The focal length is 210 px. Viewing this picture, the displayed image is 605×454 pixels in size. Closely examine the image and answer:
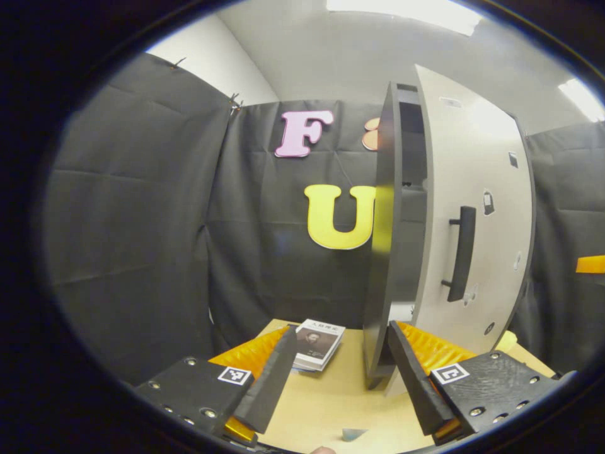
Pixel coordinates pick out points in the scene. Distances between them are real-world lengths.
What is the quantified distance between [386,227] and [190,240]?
0.88m

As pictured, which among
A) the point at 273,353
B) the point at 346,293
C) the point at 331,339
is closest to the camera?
the point at 273,353

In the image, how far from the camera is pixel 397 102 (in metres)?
0.35

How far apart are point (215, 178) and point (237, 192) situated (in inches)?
7.19

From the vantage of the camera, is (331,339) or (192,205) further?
(192,205)

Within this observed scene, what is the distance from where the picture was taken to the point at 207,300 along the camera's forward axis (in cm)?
88.8

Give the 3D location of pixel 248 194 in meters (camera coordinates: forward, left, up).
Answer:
(1.043, 0.294, 0.195)

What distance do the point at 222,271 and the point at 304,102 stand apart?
4.097 feet

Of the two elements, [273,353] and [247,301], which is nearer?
[273,353]

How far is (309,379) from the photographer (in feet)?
1.69

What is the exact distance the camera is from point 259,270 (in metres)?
1.00

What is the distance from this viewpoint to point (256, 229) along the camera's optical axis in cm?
101.5

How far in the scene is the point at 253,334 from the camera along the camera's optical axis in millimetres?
997

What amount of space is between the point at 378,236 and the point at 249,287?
2.466 ft

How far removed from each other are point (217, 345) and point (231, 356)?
1.16 meters

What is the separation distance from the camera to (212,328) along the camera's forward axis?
0.90 meters

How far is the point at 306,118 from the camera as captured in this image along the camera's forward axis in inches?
41.22

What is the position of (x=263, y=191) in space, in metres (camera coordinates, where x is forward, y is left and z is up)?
(1.034, 0.209, 0.211)

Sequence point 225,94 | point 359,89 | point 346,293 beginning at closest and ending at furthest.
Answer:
1. point 346,293
2. point 225,94
3. point 359,89

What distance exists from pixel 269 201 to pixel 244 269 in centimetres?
41.9

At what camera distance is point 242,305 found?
1.00 metres

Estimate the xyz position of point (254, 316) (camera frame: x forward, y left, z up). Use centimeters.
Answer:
(99.7, 28.6, -55.6)

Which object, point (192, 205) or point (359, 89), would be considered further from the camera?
point (359, 89)
